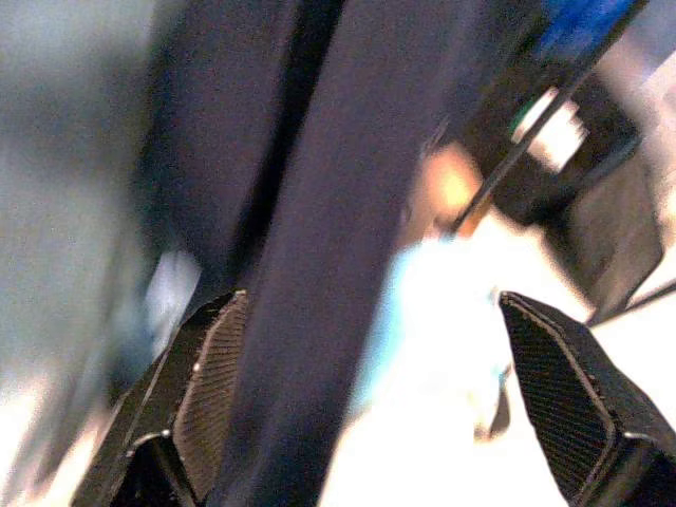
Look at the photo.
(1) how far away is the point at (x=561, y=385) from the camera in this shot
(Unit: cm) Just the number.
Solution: 8.4
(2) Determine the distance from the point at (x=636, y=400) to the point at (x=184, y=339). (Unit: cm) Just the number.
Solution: 8.4
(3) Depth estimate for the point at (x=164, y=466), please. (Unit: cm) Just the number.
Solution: 6.8
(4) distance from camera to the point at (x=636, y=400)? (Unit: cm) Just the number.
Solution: 7.2
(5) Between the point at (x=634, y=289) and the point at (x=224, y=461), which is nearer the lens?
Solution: point at (x=224, y=461)
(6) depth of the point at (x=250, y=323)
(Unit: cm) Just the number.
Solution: 8.2
